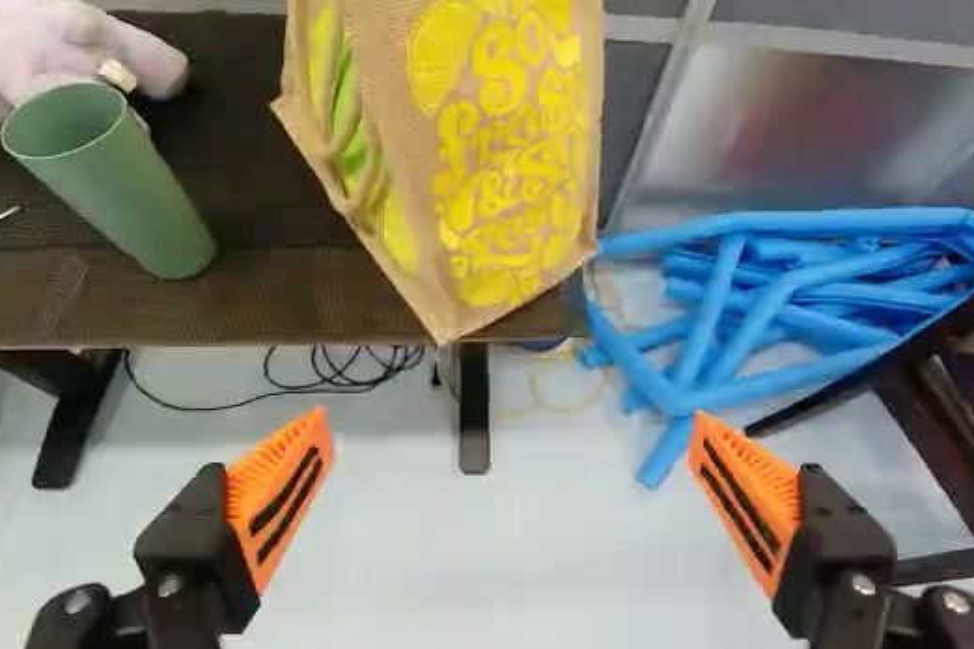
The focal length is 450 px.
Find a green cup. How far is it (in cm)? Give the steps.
Position in the image: (122, 193)
Opposite edges: (84, 217), (151, 140)
Span in the image = √((151 − 84)² + (217 − 140)²) = 102 px
Physical span ≈ 8.5 cm
Depth = focal length × physical span / span in the image = 450 × 8.5 / 102 = 37.5 cm
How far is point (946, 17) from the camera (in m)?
0.822
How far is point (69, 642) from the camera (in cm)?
9.1
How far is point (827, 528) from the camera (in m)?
0.118
